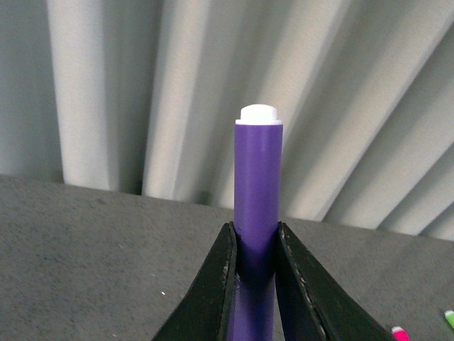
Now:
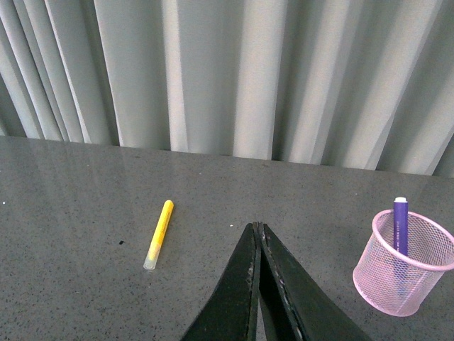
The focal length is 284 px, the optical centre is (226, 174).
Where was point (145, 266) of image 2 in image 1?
out of view
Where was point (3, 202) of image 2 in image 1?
out of view
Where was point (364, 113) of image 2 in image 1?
hidden
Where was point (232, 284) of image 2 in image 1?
on the gripper
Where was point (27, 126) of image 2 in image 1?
out of view
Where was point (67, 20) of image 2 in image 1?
out of view
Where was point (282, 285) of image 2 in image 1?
on the gripper
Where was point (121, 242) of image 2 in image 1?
out of view
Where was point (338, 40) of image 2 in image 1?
[202, 29]
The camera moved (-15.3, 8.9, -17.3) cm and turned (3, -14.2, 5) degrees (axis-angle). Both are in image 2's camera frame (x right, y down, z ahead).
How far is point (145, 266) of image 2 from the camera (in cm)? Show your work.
Same point in image 1: out of view, so can't triangulate
Depth ~ 37.1 cm
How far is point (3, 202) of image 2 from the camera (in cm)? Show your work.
Same point in image 1: out of view, so can't triangulate
Depth ~ 47.7 cm
